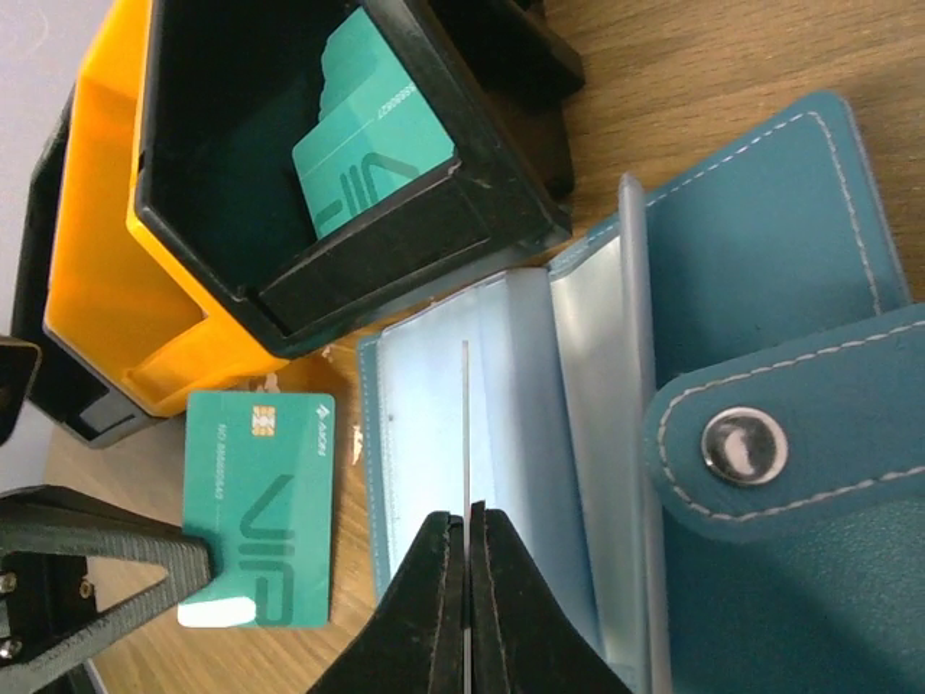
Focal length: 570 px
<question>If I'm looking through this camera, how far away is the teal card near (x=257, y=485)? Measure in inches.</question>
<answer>8 in</answer>
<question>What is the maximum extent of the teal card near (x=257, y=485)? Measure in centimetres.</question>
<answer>8 cm</answer>
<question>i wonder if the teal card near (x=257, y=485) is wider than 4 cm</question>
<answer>yes</answer>
